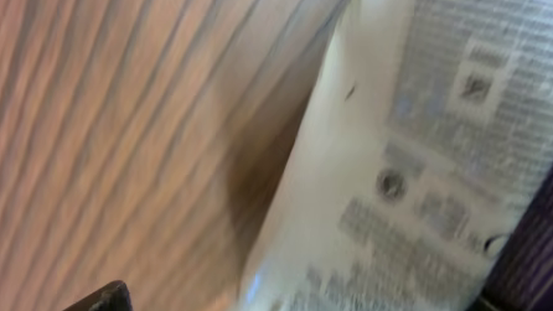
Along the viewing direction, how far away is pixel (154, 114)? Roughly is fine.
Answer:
147 millimeters
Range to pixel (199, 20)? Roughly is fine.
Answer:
131 millimeters
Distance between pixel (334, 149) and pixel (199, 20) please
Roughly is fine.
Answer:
65 millimeters
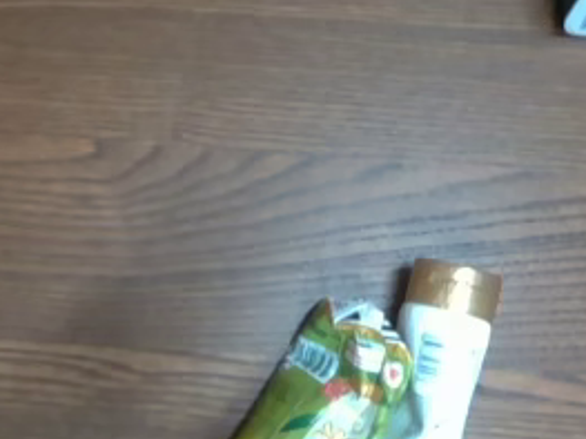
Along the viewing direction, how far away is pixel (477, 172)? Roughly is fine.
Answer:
445 millimeters
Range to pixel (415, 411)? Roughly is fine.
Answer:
371 millimeters
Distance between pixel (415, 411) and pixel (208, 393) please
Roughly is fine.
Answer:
117 millimeters
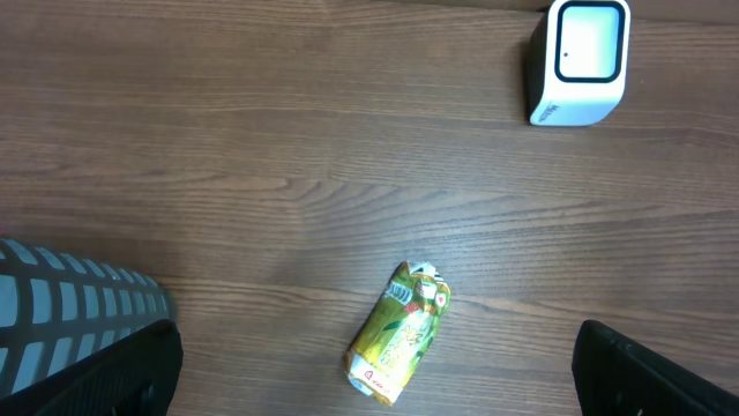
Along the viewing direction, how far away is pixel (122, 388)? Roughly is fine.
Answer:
73 millimeters
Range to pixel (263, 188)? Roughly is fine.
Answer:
438 millimeters
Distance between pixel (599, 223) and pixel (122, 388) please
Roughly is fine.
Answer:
480 millimeters
